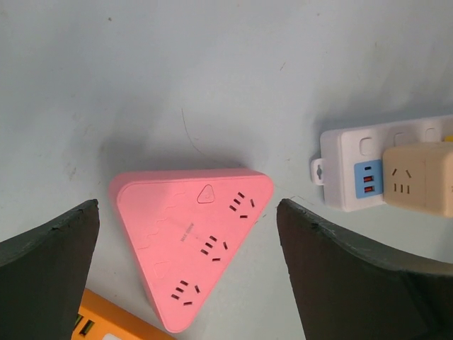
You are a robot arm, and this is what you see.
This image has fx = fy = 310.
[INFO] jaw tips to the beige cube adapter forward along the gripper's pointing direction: 7.3cm
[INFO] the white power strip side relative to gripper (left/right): Right
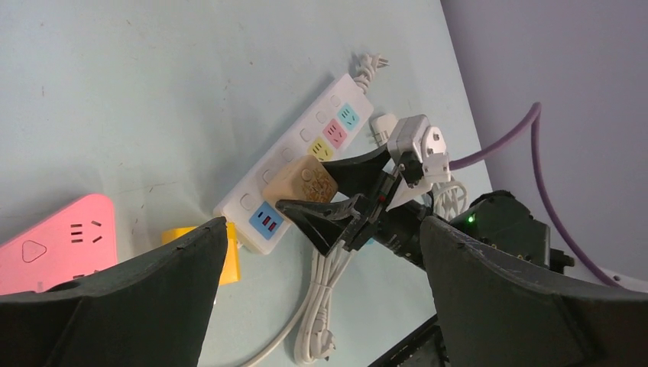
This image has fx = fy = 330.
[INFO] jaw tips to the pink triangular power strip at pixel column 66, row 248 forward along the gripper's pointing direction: 4.9cm
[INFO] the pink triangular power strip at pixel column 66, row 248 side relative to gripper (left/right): Left
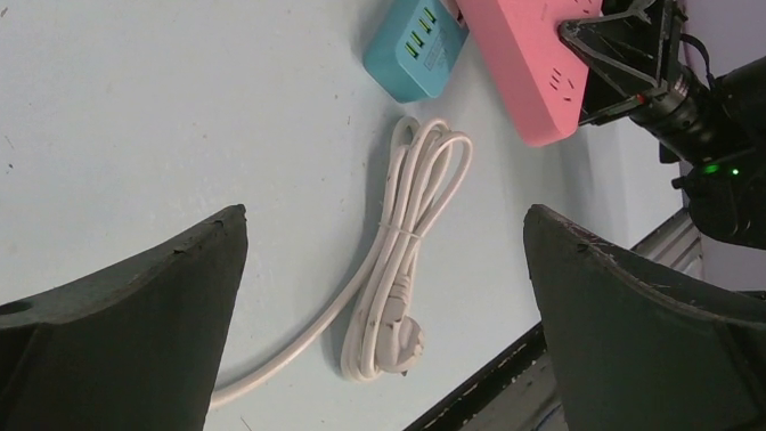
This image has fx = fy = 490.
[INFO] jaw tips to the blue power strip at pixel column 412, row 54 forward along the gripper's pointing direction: 17.2cm
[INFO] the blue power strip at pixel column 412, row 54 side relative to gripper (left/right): Right
